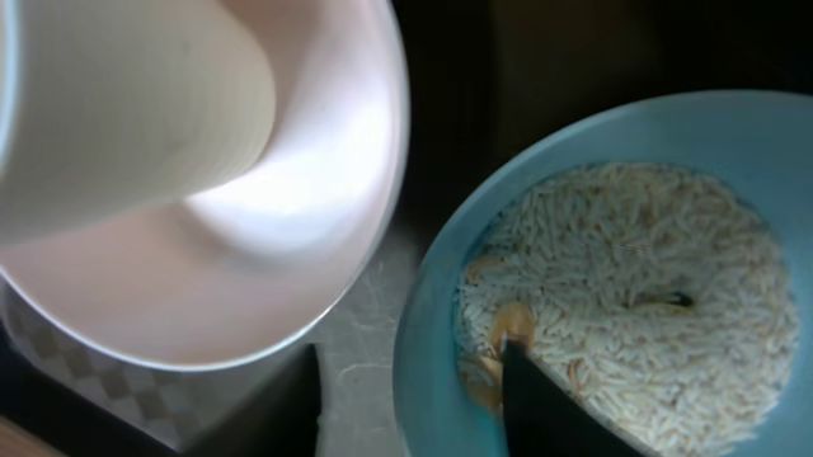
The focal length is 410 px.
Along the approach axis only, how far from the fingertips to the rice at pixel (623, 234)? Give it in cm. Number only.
3.1

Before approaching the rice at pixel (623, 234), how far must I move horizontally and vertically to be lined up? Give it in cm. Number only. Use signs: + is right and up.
(6.1, 2.2)

